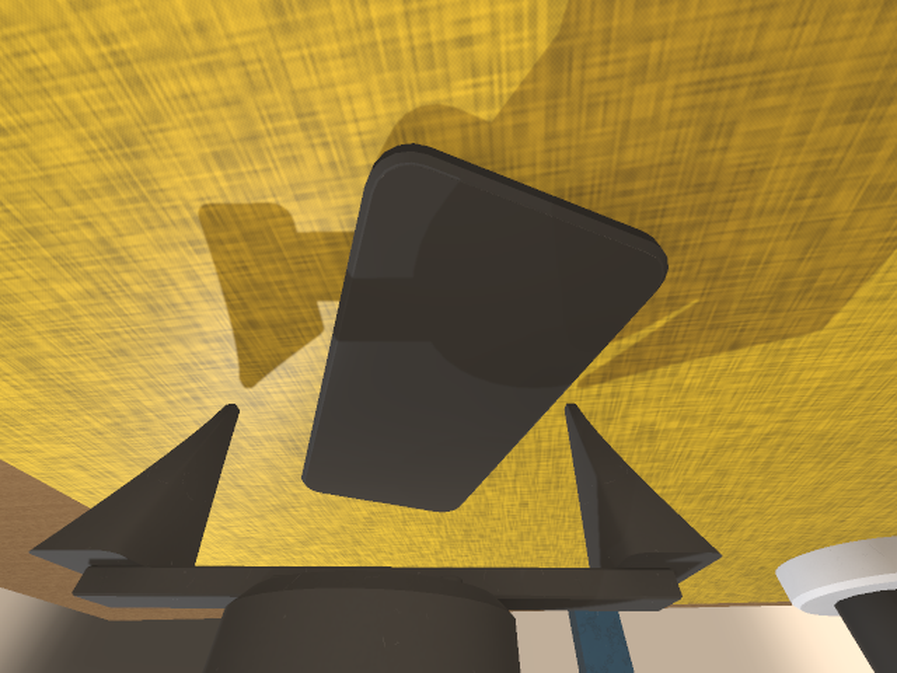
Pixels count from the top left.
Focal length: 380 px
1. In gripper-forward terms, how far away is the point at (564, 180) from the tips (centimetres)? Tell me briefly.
0.8 cm more.
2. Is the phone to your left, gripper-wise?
No
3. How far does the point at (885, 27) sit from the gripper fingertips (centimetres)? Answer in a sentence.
I estimate 13.2 cm.
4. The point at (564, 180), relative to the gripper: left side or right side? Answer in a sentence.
That's right.
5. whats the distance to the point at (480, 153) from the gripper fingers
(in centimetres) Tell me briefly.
Around 8.1 cm, I'd say.
